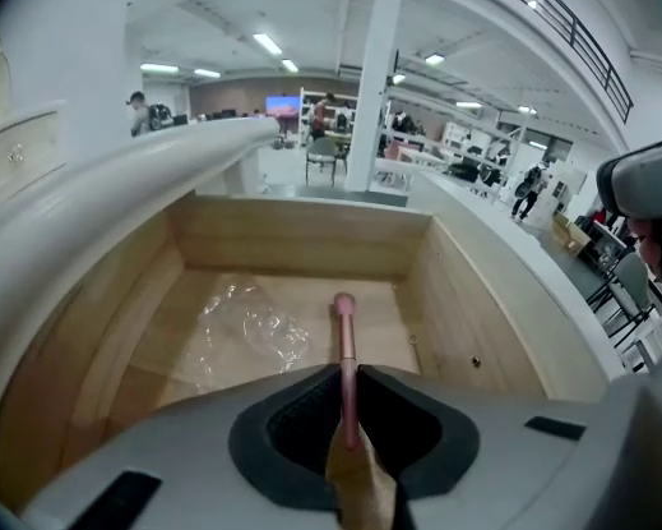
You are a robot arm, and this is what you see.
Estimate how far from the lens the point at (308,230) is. 174 mm
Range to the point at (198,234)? 173 mm
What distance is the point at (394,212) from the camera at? 161 mm
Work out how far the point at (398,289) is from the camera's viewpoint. 191 mm
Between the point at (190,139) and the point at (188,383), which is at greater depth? the point at (188,383)
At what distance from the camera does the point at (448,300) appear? 127 mm
